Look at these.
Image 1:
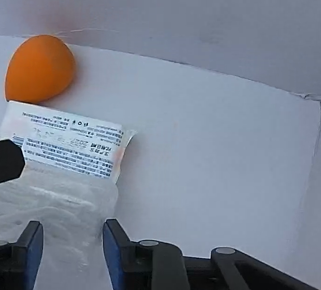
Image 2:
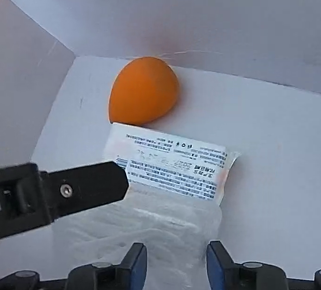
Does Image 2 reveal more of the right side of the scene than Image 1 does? no
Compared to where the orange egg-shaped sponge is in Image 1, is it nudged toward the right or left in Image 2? right
